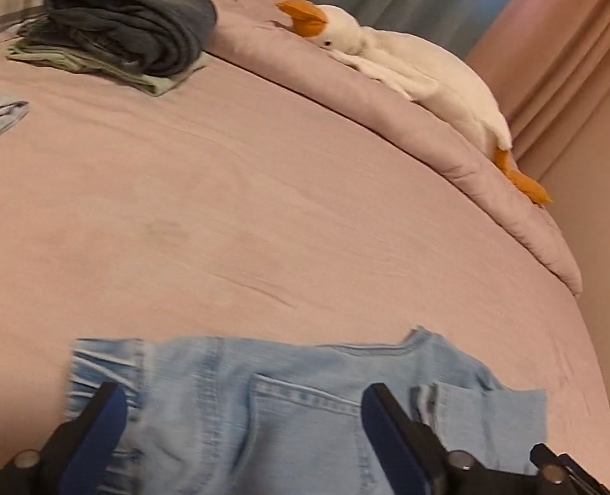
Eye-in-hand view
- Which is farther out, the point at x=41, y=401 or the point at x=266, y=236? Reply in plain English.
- It's the point at x=266, y=236.
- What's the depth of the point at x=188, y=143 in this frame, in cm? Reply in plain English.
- 32.5 centimetres or so.
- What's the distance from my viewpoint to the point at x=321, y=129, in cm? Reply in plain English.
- Approximately 51.5 centimetres.
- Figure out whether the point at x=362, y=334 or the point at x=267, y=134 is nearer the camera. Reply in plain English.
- That would be the point at x=362, y=334.
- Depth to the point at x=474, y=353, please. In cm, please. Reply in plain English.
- Close to 35.0 centimetres.
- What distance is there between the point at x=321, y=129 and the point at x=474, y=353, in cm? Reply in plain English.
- Somewhere around 37.0 centimetres.
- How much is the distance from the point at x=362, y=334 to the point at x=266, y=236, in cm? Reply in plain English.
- Close to 11.0 centimetres.
